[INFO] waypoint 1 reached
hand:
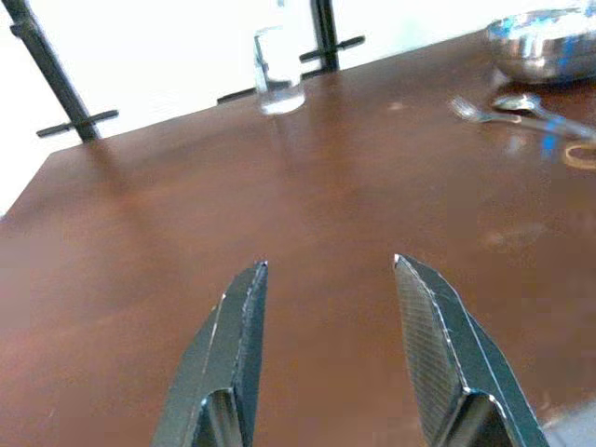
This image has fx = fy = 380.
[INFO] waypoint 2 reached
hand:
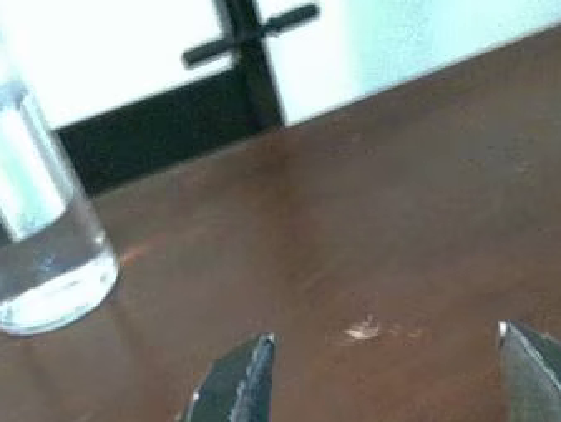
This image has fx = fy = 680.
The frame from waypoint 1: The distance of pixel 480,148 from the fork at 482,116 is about 75 millimetres.
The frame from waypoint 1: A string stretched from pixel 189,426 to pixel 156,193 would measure 414 millimetres.
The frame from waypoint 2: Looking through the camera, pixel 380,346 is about 275 millimetres away.
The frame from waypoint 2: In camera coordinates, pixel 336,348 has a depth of 281 millimetres.
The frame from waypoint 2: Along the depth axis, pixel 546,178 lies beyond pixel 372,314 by 61 millimetres.
